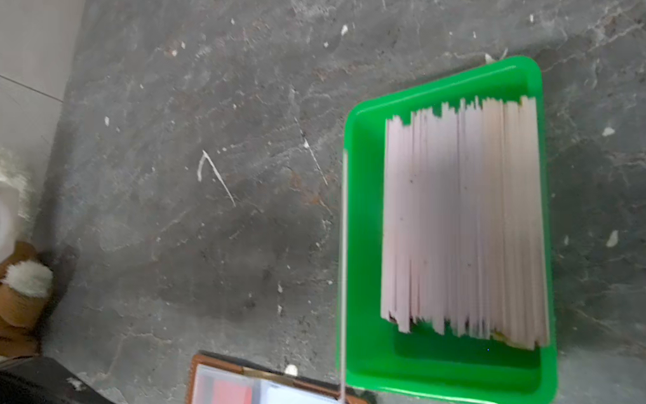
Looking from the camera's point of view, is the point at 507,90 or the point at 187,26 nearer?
the point at 507,90

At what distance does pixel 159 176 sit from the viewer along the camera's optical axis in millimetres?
413

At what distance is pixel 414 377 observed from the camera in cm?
18.1

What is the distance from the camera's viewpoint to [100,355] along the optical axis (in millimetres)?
411

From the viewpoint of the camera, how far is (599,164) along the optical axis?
0.608 ft

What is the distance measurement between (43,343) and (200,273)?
282 mm

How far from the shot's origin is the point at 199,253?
350mm

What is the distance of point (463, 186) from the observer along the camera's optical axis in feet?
0.550

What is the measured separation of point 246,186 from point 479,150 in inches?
7.99

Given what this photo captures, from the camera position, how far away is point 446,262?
0.164m

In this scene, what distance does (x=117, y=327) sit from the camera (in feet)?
1.322

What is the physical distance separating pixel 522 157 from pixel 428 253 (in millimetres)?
49

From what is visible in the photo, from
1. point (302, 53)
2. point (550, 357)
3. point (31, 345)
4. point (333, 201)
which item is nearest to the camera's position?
point (550, 357)

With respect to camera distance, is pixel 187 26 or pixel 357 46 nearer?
pixel 357 46

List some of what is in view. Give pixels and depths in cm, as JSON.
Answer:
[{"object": "credit cards", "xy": [465, 224], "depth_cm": 16.3}]

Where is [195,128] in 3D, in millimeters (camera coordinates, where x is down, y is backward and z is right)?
(-60, -392, -113)

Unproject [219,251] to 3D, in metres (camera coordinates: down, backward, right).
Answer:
(0.037, -0.335, -0.080)

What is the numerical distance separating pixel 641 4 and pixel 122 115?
47.1cm
